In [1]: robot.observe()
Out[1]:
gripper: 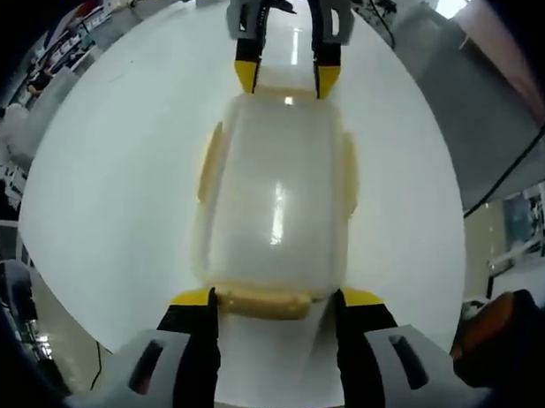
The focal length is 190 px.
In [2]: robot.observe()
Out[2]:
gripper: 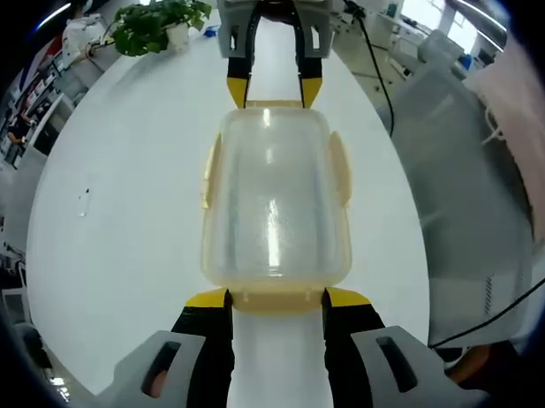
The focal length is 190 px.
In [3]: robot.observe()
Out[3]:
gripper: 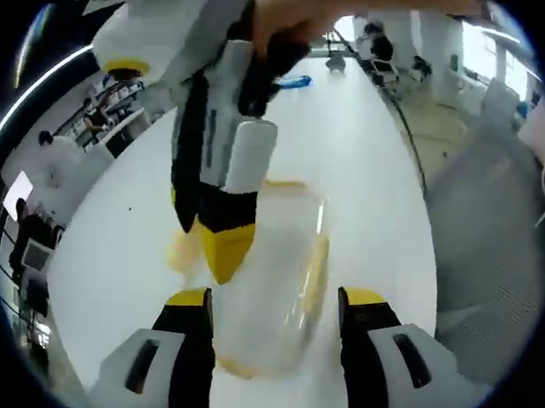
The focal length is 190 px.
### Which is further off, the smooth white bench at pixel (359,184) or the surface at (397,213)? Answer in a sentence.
The smooth white bench at pixel (359,184) sits farther back.

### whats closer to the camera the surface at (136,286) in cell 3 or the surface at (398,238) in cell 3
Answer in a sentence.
The surface at (398,238) in cell 3 is nearer the lens.

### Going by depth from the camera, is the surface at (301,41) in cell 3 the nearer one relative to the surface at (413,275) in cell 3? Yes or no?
yes

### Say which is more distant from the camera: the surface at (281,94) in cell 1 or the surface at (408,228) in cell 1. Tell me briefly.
Probably the surface at (281,94) in cell 1.

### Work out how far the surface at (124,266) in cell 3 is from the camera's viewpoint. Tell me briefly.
Estimated at 25.4 centimeters.

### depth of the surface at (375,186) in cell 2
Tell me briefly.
Estimated at 23.0 centimeters.

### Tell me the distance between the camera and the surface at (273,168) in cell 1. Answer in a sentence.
The camera is 15.0 centimeters from the surface at (273,168) in cell 1.

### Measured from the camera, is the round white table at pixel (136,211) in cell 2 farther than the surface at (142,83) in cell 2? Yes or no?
no

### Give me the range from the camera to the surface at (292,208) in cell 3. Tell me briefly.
Maybe 26.1 centimeters.

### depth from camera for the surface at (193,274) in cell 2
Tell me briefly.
19.3 centimeters or so.

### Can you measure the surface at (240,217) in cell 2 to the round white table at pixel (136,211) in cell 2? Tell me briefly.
Around 17.1 centimeters, point to point.

